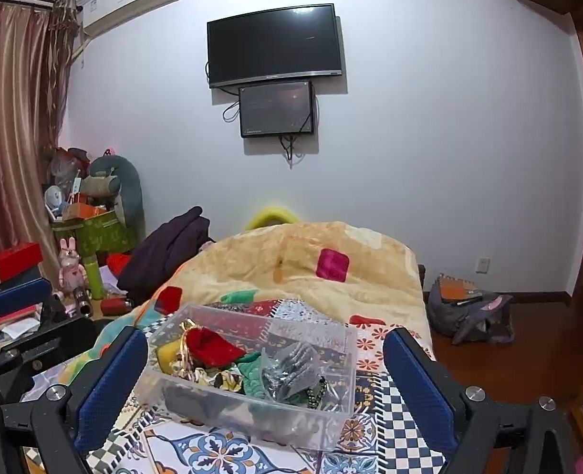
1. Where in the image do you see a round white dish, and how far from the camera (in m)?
Not in the image.
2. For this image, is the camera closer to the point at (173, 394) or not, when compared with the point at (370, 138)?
Yes.
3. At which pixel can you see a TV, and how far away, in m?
(275, 44), 1.33m
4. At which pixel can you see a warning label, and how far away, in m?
Warning label not visible.
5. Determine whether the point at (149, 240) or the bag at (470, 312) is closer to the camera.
The point at (149, 240).
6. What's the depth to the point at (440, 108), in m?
1.33m.
